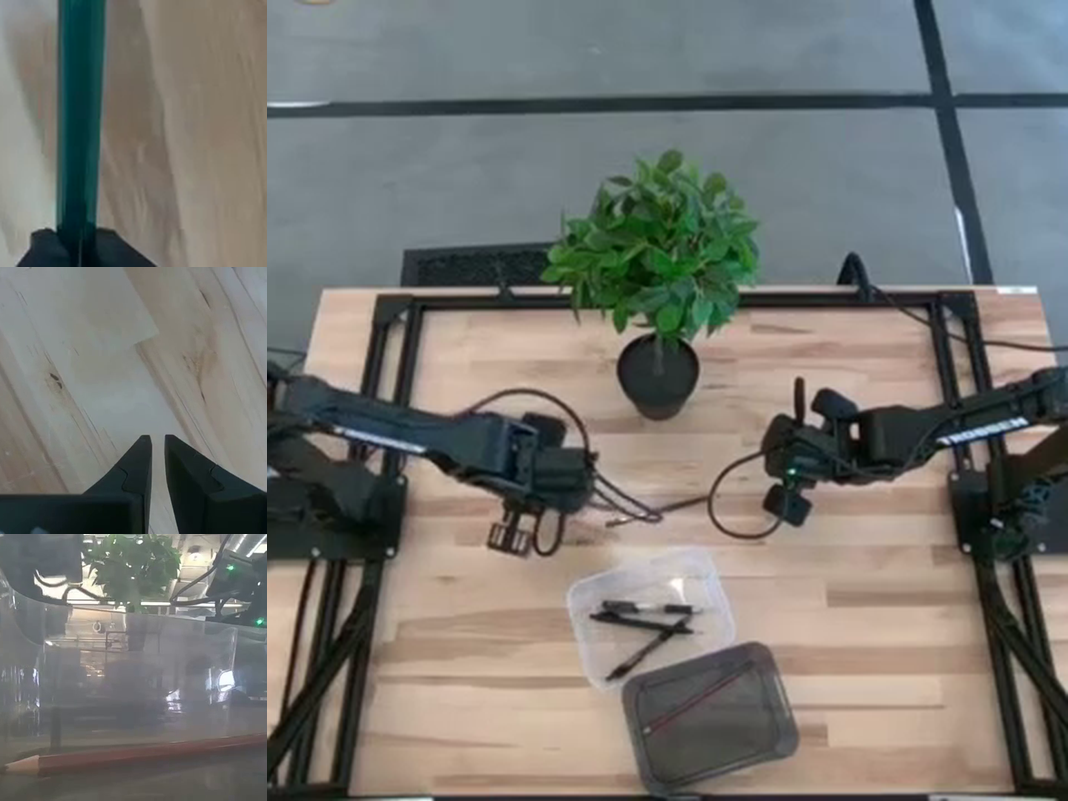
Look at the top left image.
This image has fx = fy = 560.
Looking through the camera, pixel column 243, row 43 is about 161 millimeters away.
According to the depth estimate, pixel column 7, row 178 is 170 millimeters from the camera.
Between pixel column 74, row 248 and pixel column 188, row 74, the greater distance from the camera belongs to pixel column 188, row 74.
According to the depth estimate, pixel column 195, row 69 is 163 millimeters from the camera.
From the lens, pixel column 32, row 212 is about 173 millimeters away.
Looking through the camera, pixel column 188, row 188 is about 171 millimeters away.
